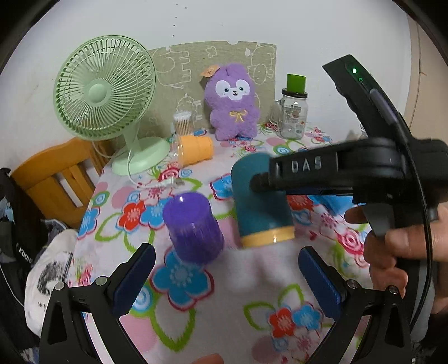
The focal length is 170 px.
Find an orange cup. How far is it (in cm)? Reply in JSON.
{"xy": [193, 149], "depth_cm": 33.6}
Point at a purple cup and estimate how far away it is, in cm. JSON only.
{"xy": [196, 237], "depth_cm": 17.4}
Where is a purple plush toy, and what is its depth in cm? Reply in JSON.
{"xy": [229, 94], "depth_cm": 37.9}
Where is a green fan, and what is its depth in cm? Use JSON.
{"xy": [105, 85], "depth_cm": 18.8}
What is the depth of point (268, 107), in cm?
50.8
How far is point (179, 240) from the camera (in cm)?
17.6
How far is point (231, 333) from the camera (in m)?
0.145
